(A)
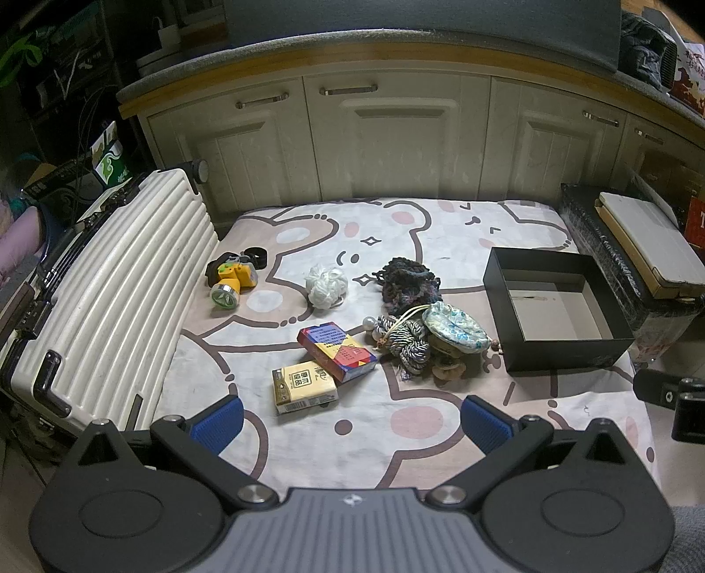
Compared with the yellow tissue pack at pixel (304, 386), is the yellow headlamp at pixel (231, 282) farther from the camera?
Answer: Yes.
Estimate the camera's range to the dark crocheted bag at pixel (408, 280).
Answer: 45 cm.
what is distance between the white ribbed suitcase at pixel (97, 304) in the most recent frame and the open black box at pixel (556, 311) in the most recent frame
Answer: 65 cm.
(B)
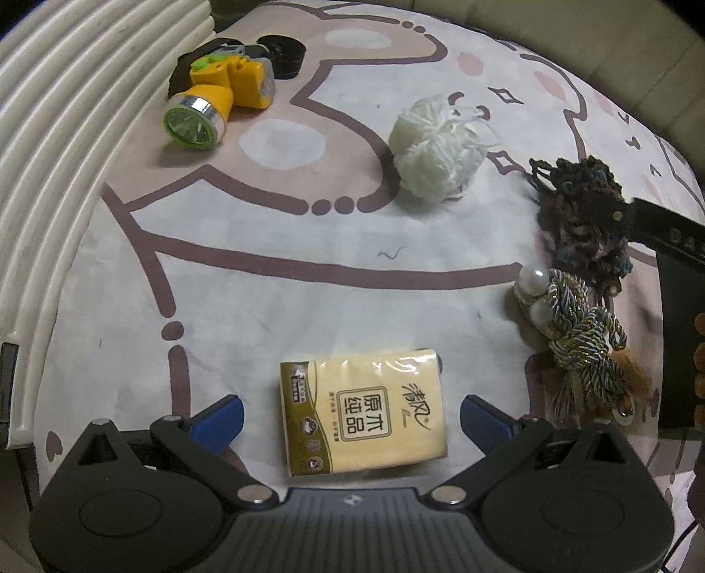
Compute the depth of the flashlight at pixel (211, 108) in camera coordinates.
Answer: 17 cm.
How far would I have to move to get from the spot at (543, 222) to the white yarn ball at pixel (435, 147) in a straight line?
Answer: 11 cm.
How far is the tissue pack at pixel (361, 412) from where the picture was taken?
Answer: 14 cm.
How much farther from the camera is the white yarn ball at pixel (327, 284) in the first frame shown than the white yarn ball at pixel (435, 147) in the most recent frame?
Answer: 31 cm.
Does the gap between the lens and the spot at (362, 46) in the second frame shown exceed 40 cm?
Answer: No.
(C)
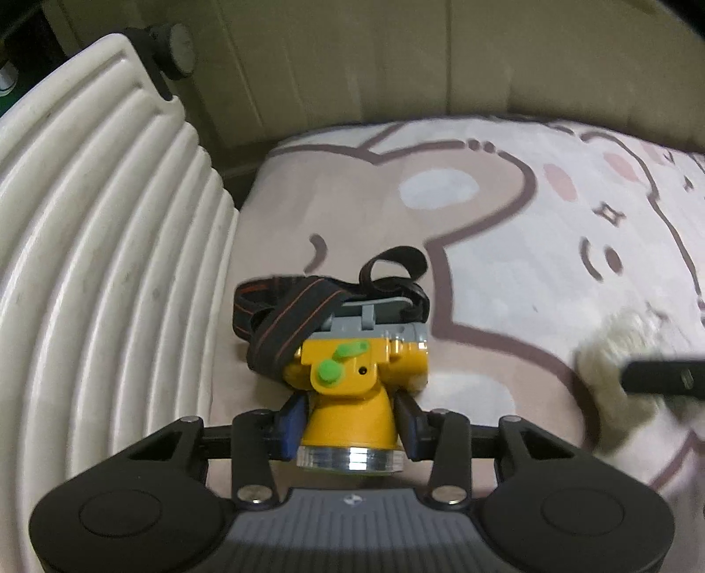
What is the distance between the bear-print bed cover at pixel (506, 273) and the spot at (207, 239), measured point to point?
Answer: 20 cm.
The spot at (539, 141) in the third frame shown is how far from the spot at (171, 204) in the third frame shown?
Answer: 33 cm.
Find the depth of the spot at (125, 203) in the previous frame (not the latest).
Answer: 19 cm.
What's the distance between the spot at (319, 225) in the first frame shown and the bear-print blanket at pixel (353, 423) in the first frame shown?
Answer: 40 cm.
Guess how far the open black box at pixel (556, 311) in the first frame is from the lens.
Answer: 45 cm.
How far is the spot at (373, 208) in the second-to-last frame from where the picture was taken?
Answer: 19 cm.
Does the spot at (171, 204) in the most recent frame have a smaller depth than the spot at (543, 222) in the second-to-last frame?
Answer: Yes.
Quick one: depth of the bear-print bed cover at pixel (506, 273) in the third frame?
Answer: 21 cm.
